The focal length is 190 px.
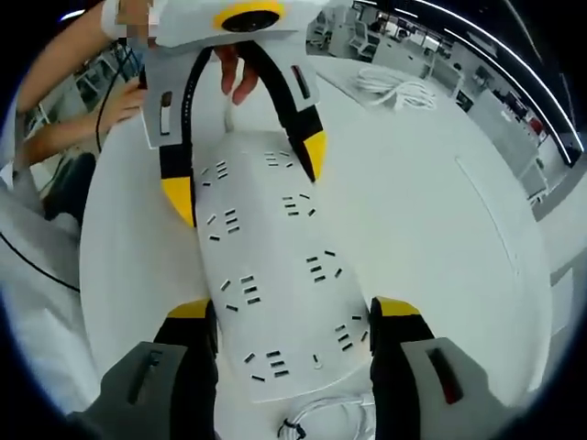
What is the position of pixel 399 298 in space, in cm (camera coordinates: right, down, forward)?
(8.9, 6.7, 13.6)

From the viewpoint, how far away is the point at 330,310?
101 millimetres

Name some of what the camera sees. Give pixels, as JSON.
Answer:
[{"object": "coiled white cable", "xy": [398, 92]}]

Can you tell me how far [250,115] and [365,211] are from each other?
18.2 cm

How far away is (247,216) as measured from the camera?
0.121m

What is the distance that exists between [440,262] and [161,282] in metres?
0.258

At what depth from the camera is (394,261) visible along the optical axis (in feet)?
0.495

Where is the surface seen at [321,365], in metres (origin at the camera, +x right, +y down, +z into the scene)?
(0.016, 0.081, 0.084)

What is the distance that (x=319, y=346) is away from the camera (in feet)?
0.294

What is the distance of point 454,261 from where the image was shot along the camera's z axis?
15.7 cm

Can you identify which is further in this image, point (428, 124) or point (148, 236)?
point (428, 124)

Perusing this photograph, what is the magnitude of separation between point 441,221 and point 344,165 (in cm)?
13.5

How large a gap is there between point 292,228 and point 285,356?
0.077m

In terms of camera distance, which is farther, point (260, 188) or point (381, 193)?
point (381, 193)

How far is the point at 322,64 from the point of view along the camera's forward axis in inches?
14.14

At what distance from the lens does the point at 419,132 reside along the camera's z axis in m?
0.266

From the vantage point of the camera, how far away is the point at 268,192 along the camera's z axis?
0.131 meters

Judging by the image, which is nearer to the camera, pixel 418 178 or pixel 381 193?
pixel 381 193
